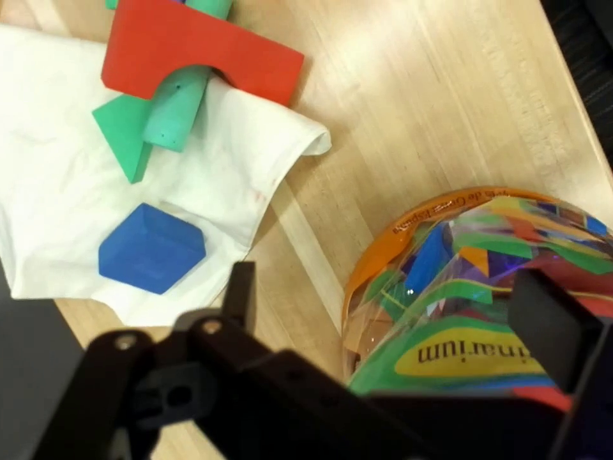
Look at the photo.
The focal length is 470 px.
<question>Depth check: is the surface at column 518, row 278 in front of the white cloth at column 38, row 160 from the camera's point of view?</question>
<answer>Yes</answer>
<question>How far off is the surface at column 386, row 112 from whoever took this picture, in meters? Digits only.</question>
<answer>0.429</answer>
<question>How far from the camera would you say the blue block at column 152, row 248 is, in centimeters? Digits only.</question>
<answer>44.4</answer>
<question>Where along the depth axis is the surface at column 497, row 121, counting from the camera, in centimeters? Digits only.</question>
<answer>41.2</answer>
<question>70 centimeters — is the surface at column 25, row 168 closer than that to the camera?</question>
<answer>Yes</answer>
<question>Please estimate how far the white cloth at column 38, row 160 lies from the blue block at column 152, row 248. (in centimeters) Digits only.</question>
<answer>14.7</answer>
